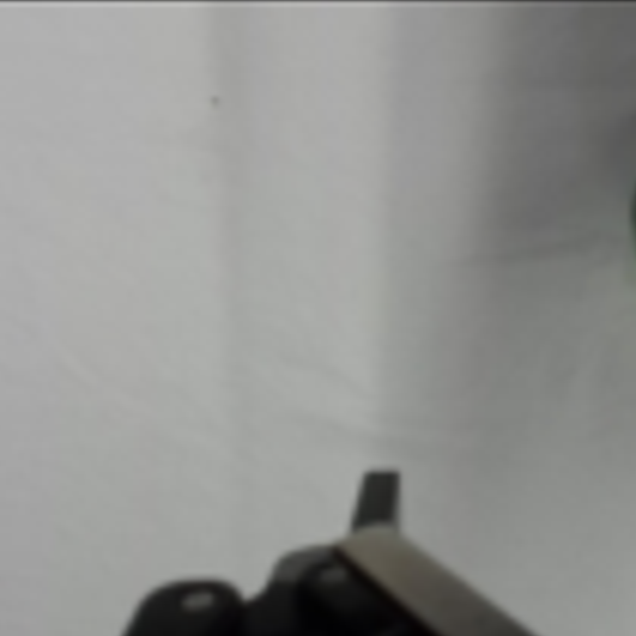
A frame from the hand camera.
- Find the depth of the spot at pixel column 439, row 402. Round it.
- 43 cm
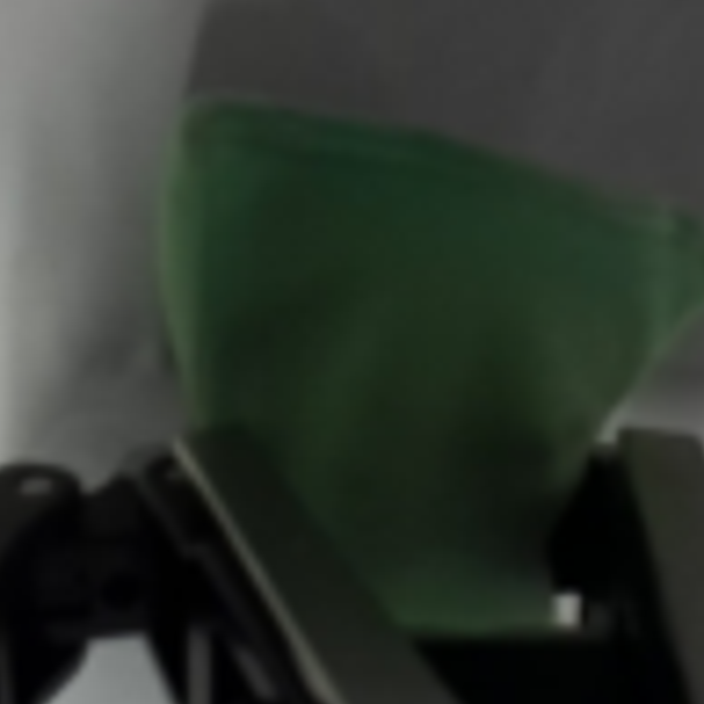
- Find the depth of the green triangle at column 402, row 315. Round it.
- 14 cm
